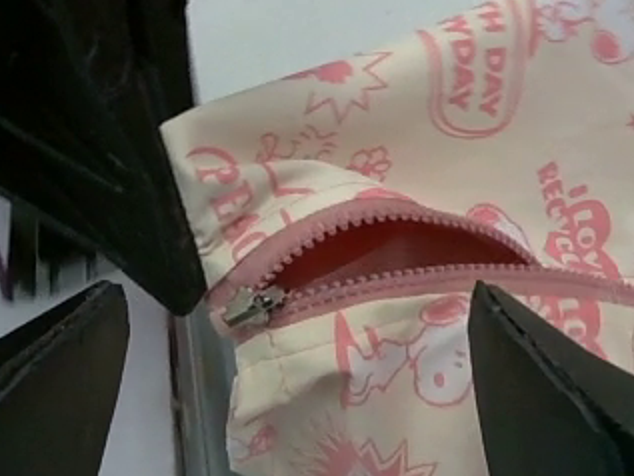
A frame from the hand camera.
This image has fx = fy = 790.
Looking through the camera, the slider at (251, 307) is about 20 centimetres away.
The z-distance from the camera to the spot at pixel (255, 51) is 52 centimetres.
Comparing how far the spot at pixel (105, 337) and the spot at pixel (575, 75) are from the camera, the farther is the spot at pixel (575, 75).
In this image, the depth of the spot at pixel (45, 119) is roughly 21 centimetres.
